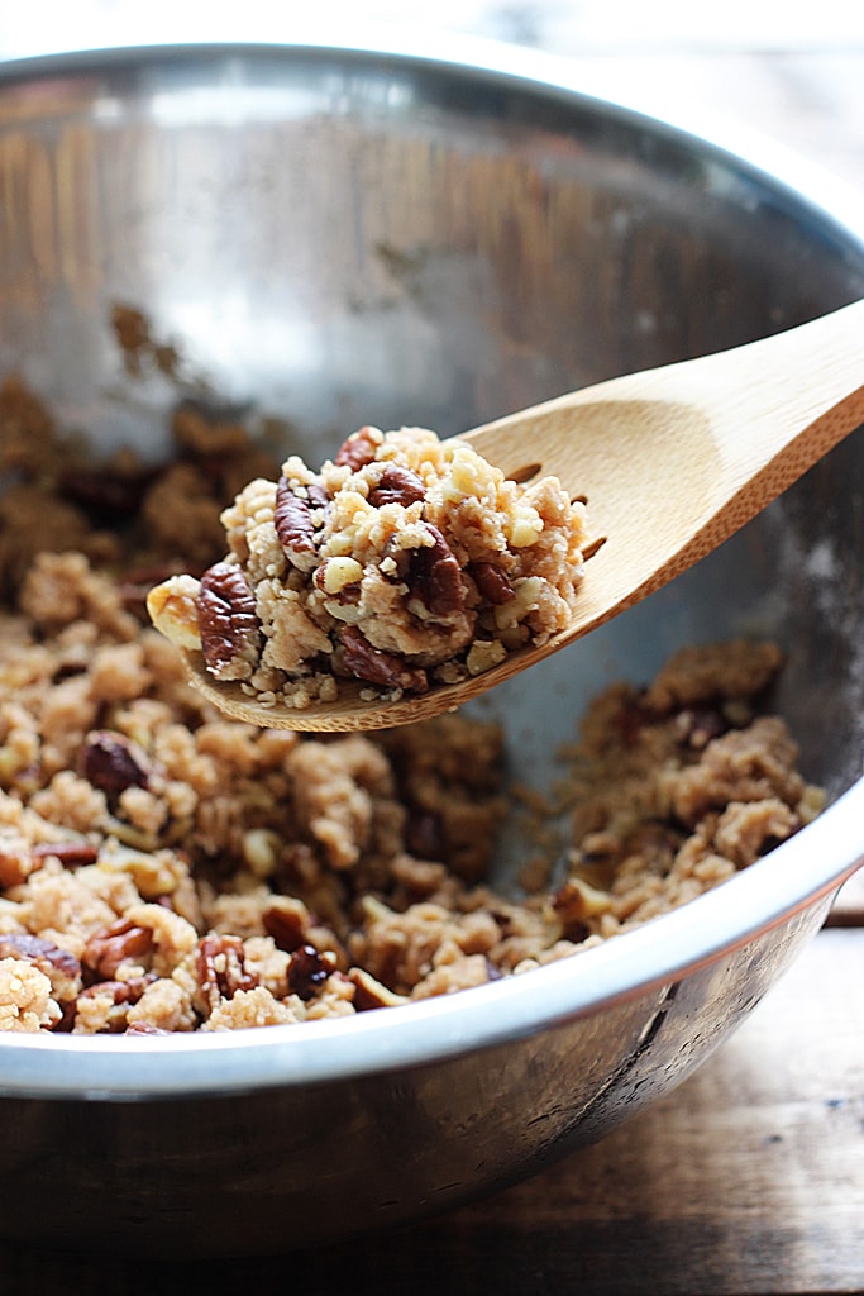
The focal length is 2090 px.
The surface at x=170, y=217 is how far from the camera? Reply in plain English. Estimated at 0.430 metres.
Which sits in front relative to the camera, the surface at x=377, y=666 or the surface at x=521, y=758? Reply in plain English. Pretty sure it's the surface at x=377, y=666.
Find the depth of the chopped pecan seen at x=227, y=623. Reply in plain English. Estimated at 0.325 metres.
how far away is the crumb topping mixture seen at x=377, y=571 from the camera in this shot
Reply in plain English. About 0.306 metres from the camera.
